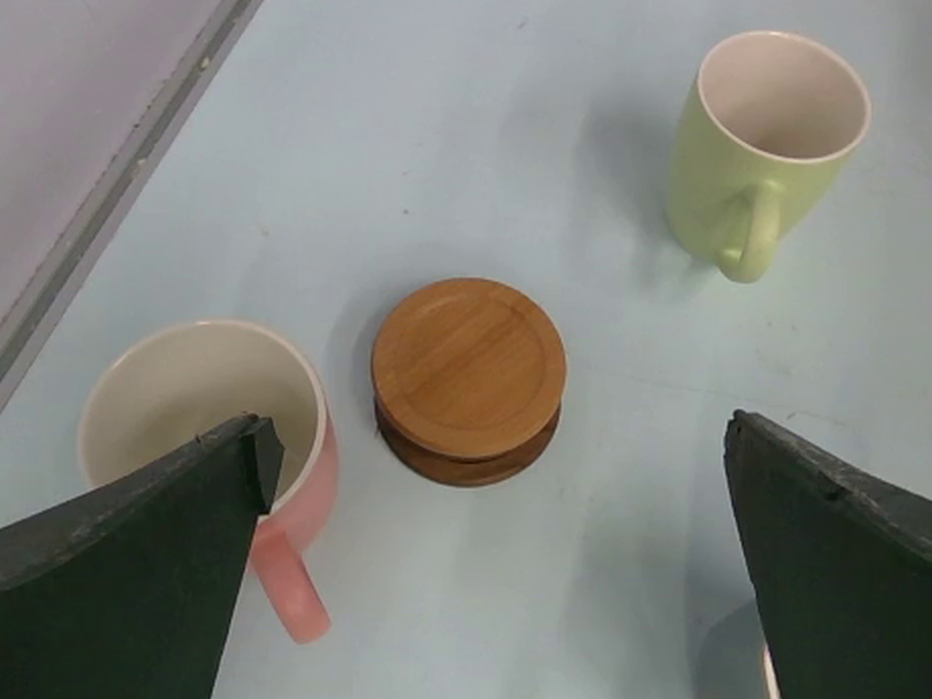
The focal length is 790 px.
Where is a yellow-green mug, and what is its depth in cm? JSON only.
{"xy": [777, 106], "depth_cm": 40.3}
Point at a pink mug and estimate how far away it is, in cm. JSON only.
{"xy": [201, 373], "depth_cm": 30.3}
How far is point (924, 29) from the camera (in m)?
0.541
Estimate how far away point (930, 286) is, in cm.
44.1
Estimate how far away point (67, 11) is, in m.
0.430
